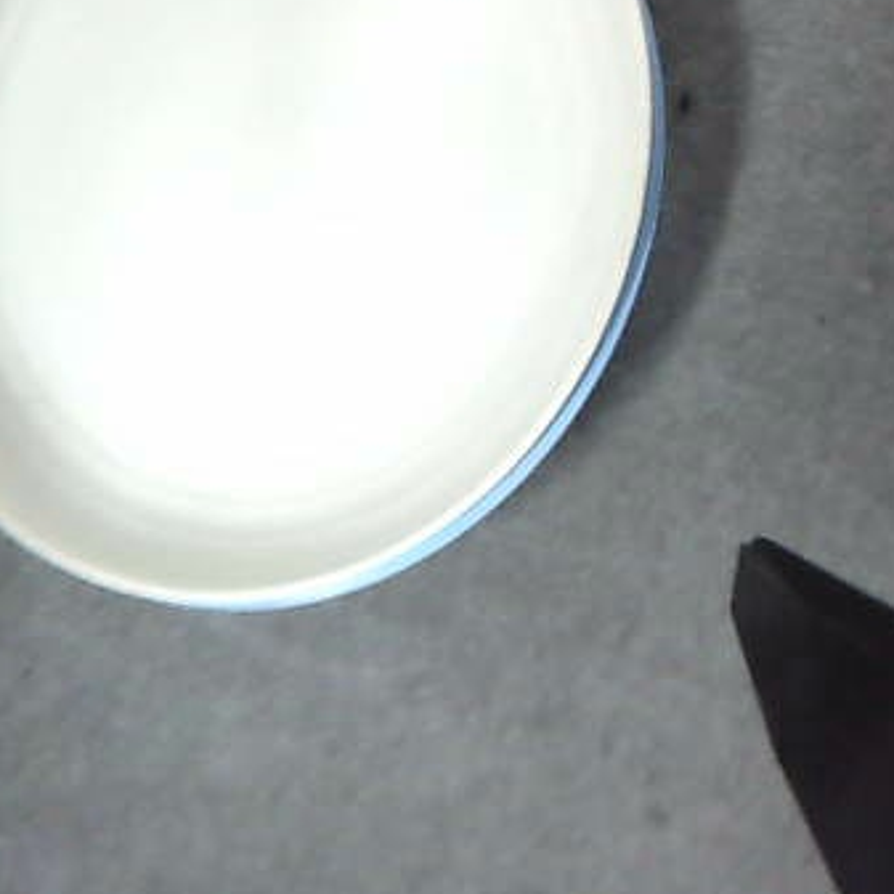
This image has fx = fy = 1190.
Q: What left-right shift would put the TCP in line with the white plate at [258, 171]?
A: left 0.4in
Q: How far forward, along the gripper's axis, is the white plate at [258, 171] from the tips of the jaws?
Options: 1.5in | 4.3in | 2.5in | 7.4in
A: 7.4in
